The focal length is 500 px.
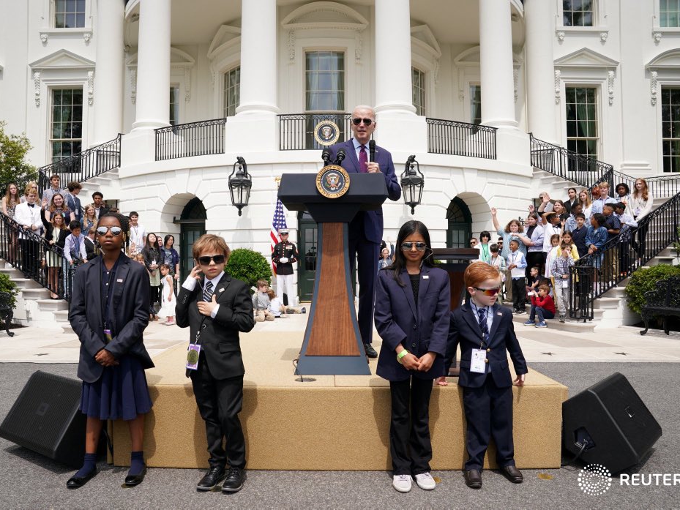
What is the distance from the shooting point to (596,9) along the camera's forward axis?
21.9m

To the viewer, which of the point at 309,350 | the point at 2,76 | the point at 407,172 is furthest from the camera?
the point at 2,76

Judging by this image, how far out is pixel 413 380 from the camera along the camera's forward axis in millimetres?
3288

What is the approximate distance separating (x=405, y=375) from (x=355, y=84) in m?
17.3

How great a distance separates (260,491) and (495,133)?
16.2 m

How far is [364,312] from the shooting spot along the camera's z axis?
4642mm

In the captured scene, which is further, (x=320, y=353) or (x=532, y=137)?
(x=532, y=137)

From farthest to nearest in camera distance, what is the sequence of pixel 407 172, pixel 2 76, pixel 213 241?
pixel 2 76 > pixel 407 172 > pixel 213 241

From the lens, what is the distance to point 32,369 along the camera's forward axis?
692 centimetres

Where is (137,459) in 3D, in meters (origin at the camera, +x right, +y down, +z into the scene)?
(-1.36, 1.38, 3.32)

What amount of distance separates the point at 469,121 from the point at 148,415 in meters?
20.6

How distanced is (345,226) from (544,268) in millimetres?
10547

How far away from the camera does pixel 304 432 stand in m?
3.48

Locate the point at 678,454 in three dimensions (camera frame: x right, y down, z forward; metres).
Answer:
(2.57, 1.51, 3.77)

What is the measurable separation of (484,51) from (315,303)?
52.7ft

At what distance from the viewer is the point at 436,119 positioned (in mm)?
16178

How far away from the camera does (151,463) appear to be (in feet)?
11.6

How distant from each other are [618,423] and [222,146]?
15400mm

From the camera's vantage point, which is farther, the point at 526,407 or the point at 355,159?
the point at 355,159

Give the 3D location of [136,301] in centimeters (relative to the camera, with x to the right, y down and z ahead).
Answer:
(-137, 31, 333)

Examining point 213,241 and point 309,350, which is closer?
point 213,241

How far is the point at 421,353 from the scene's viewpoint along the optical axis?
3.26m

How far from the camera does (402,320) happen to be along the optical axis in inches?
129
